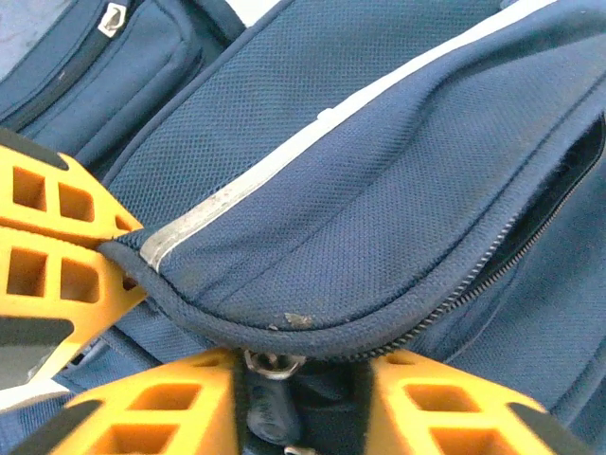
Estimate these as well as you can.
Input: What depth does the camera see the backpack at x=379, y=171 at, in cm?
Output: About 8.7 cm.
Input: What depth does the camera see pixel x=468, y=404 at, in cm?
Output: About 6.4 cm.
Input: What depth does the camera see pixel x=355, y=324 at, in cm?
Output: About 6.7 cm.
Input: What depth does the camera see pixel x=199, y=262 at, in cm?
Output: About 7.9 cm.
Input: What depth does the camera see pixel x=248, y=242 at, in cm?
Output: About 8.2 cm.
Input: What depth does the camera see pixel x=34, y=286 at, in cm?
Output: About 8.0 cm.
